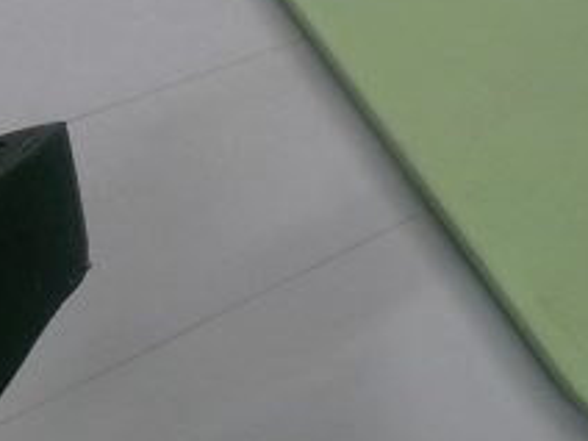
Tell me how far it is between the surface at (342, 375) and the surface at (181, 295).
About 5.9 cm.
Tell me how far into the scene the surface at (398, 181) sits, measured from the camera.
About 22.9 cm.
At what distance from the camera does the surface at (284, 123) appear?
About 23.6 cm.
The surface at (173, 153) is how far from the camera?
About 22.6 cm.
What is the distance between the camera and the surface at (173, 392)?
About 18.9 cm.
which of the surface at (181, 295) and the surface at (206, 79) does the camera see from farther away
The surface at (206, 79).
depth of the surface at (342, 375)
About 19.5 cm.
